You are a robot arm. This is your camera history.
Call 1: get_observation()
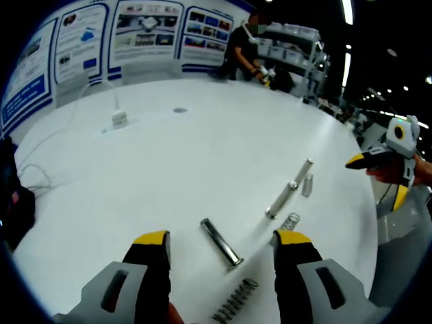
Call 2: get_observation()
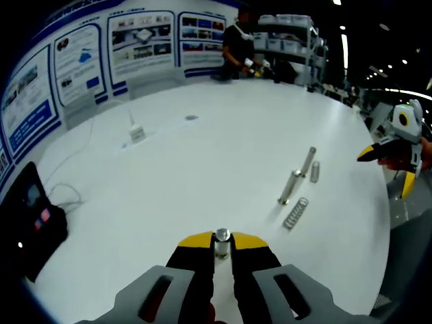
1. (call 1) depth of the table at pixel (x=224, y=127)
13.2 inches
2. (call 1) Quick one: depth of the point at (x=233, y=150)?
10.5 inches
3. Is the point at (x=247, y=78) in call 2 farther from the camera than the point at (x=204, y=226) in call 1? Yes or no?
yes
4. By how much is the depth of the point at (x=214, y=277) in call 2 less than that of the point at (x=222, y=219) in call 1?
1.6 inches
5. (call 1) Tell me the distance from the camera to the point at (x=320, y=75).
86.0 inches
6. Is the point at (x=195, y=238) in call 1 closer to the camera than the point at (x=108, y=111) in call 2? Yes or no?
yes
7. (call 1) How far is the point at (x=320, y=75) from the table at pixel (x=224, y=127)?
137.2 inches
